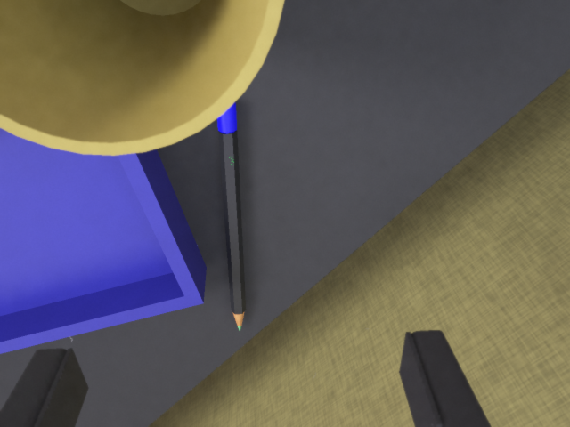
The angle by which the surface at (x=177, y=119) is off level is 83°.
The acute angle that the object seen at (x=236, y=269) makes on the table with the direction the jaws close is 88°.
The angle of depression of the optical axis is 58°.
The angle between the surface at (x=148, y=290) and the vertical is 0°.
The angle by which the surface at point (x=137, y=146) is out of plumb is 90°.
